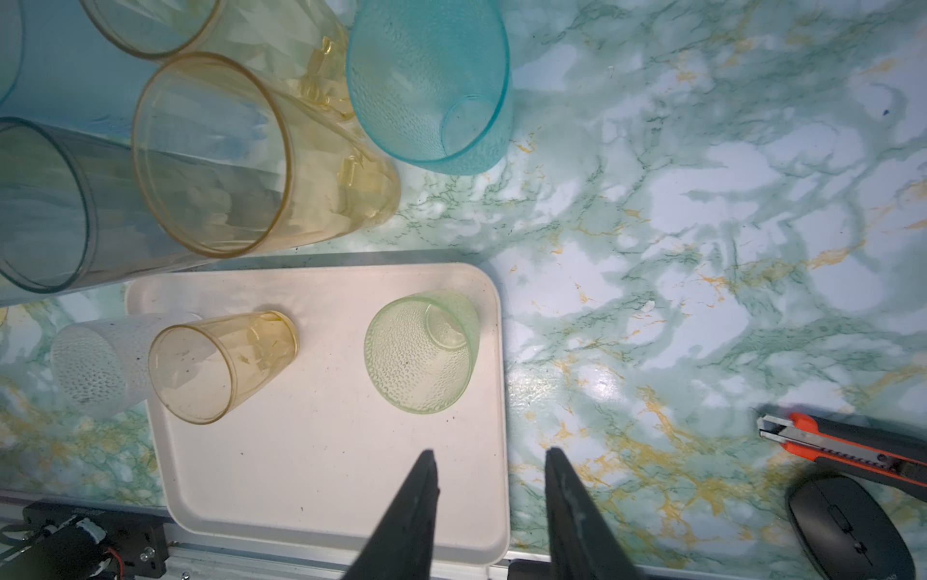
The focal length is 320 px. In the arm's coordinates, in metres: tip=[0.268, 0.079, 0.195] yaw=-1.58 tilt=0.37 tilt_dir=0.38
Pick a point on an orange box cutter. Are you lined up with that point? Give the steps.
Orange box cutter: pixel (861, 445)
Spot straight below the gripper: (516, 315)
Offset right in the image ≈ 0.253 m
Offset up in the image ≈ -0.082 m
Image right, in the arm's axes = (cos(yaw), sin(yaw)) = (cos(-1.58), sin(-1.58)) = (-0.009, -1.000)
Image up, in the arm's axes = (-sin(yaw), cos(yaw)) = (1.000, -0.009)
Move = offset right × image right + offset up × image up = 0.253 × (-0.009, -1.000) + (-0.082) × (1.000, -0.009) = (-0.084, -0.252) m
New position = tip + move = (0.268, 0.079) + (-0.084, -0.252) = (0.184, -0.173) m
Length of the move = √((-0.084)² + (-0.252)²) = 0.266 m
Lined up (within 0.02 m)? 0.266 ≥ 0.02, so no
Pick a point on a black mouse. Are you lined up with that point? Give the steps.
Black mouse: pixel (854, 546)
Spot straight below the gripper: (516, 315)
Offset right in the image ≈ 0.246 m
Offset up in the image ≈ -0.150 m
Image right, in the arm's axes = (cos(yaw), sin(yaw)) = (cos(-1.58), sin(-1.58)) = (-0.009, -1.000)
Image up, in the arm's axes = (-sin(yaw), cos(yaw)) = (1.000, -0.009)
Move = offset right × image right + offset up × image up = 0.246 × (-0.009, -1.000) + (-0.150) × (1.000, -0.009) = (-0.152, -0.245) m
New position = tip + move = (0.268, 0.079) + (-0.152, -0.245) = (0.116, -0.166) m
Length of the move = √((-0.152)² + (-0.245)²) = 0.288 m
Lined up (within 0.02 m)? 0.288 ≥ 0.02, so no
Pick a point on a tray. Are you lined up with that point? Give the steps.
Tray: pixel (294, 472)
Spot straight below the gripper: (516, 315)
Offset right in the image ≈ -0.229 m
Offset up in the image ≈ -0.164 m
Image right, in the arm's axes = (cos(yaw), sin(yaw)) = (cos(-1.58), sin(-1.58)) = (-0.009, -1.000)
Image up, in the arm's axes = (-sin(yaw), cos(yaw)) = (1.000, -0.009)
Move = offset right × image right + offset up × image up = -0.229 × (-0.009, -1.000) + (-0.164) × (1.000, -0.009) = (-0.162, 0.230) m
New position = tip + move = (0.268, 0.079) + (-0.162, 0.230) = (0.106, 0.309) m
Length of the move = √((-0.162)² + 0.230²) = 0.281 m
Lined up (within 0.02 m)? 0.281 ≥ 0.02, so no
